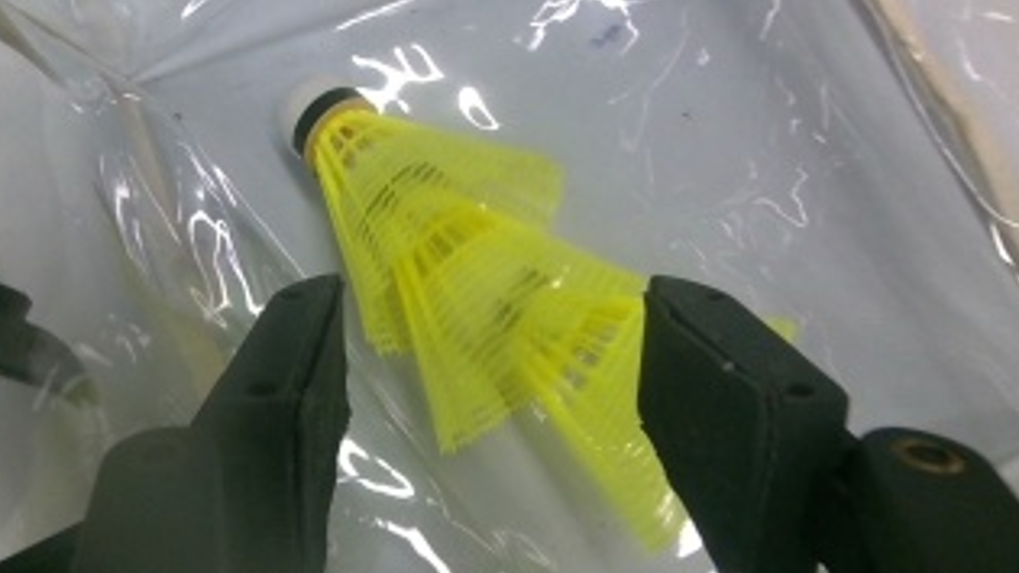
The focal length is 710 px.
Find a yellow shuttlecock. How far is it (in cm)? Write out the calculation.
Position in the image: (477, 286)
Endpoints: (370, 107), (663, 546)
Apparent span = sqrt((663 - 370)^2 + (546 - 107)^2) = 528 px
Actual span: about 14.8 cm
Depth = focal length * actual span / apparent span = 710 * 14.8 / 528 = 19.9 cm
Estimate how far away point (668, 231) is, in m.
0.216
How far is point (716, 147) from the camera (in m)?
0.222
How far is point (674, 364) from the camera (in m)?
0.091
